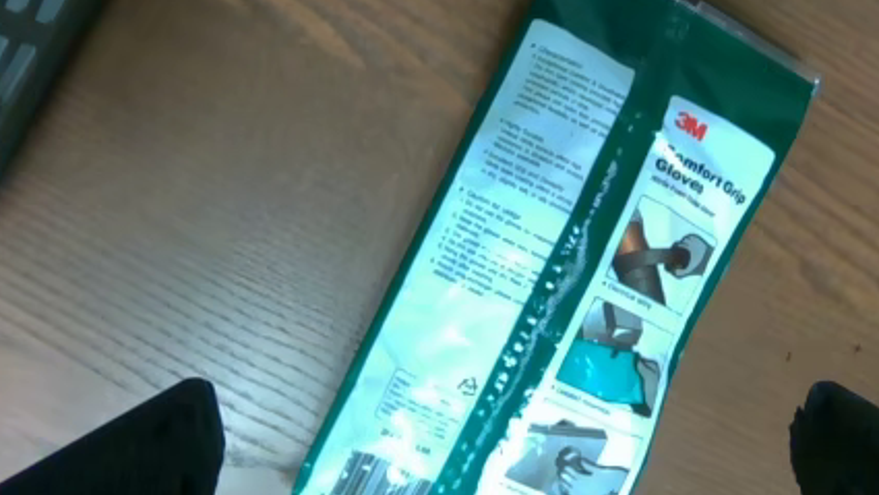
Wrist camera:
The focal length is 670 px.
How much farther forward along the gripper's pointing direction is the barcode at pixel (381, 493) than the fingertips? 0.123 metres
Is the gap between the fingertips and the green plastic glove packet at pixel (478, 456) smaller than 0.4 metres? Yes
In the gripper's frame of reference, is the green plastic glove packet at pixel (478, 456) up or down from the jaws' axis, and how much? Down by 0.155 metres
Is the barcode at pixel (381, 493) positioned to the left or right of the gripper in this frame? Left
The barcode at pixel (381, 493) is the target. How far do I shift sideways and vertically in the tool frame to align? Left by 0.051 metres, down by 0.169 metres
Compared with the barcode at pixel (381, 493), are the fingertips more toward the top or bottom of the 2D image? Top
